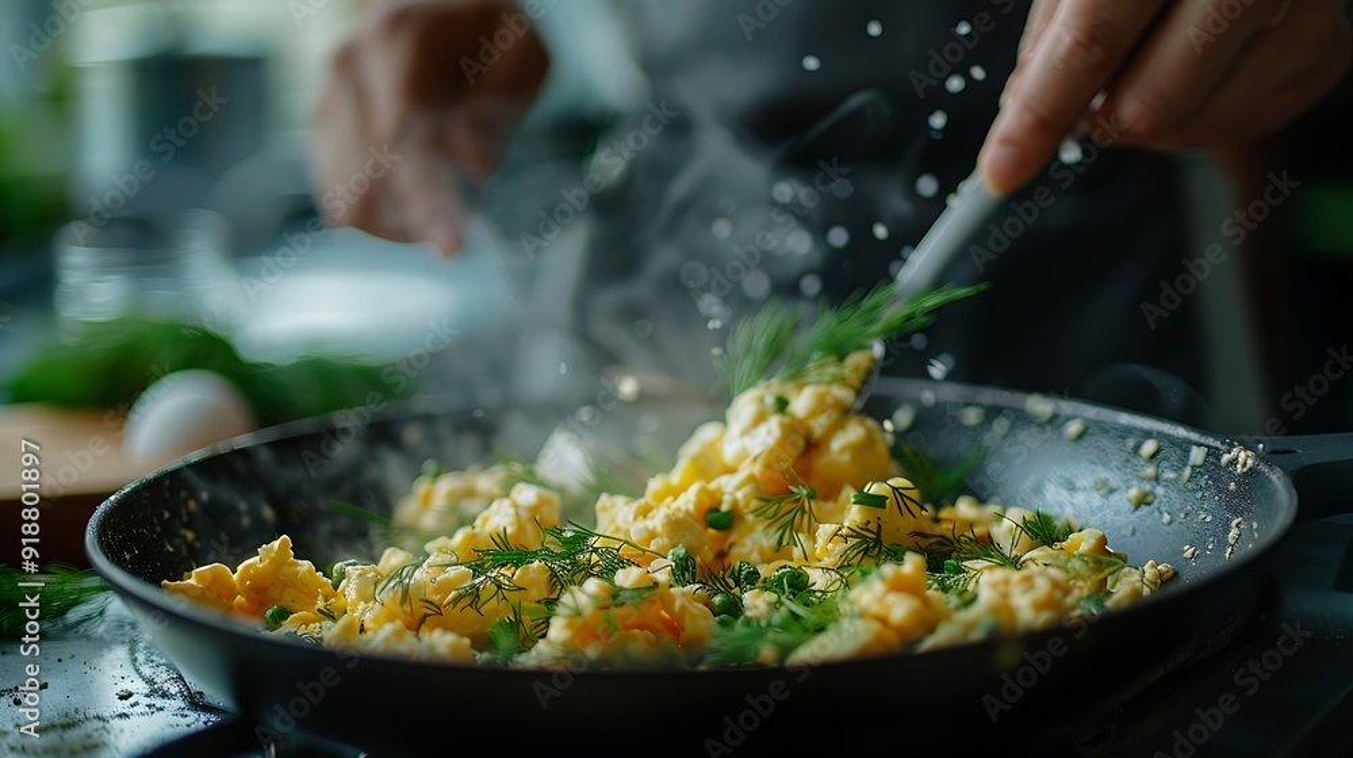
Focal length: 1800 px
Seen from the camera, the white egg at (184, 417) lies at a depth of 58.1 cm.
